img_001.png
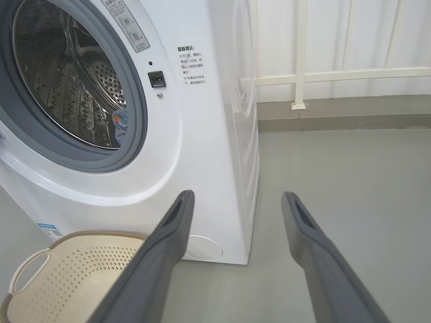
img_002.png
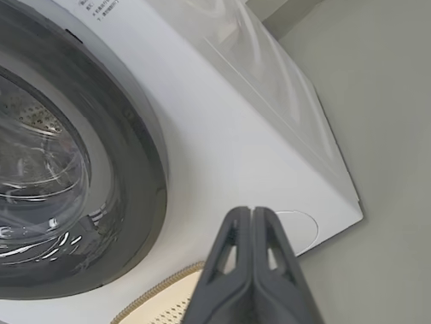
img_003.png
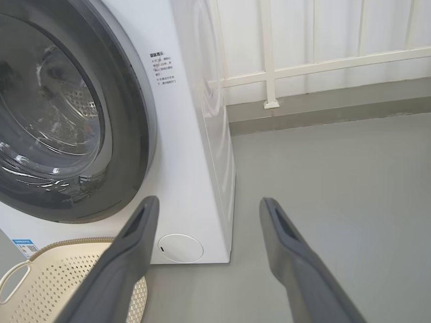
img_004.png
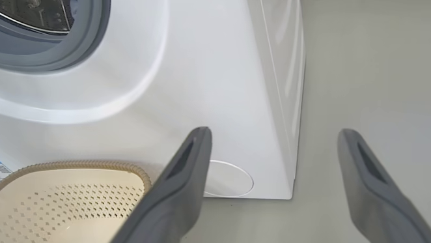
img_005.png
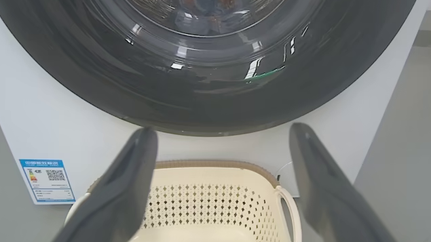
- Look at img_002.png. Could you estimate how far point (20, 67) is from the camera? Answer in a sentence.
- The camera is 385 mm from point (20, 67).
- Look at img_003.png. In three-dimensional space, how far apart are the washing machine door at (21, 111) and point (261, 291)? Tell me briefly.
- Looks like 612 mm.
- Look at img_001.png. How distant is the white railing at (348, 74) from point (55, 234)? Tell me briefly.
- roughly 1250 mm
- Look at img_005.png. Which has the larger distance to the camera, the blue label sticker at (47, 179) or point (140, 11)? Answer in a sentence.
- The blue label sticker at (47, 179) is deeper.
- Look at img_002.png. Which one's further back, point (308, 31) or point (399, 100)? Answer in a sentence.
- Point (308, 31) is more distant.
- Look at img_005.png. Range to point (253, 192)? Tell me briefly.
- Around 553 mm.
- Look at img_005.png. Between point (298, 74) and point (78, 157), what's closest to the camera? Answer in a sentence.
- Point (298, 74) is in front.
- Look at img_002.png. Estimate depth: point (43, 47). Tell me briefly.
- Around 364 mm.
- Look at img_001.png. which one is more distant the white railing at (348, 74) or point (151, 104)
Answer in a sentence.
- The white railing at (348, 74) is further away.
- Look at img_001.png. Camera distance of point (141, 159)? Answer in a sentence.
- I'd say 414 mm.
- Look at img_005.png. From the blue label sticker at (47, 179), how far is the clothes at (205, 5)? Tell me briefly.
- Looks like 382 mm.
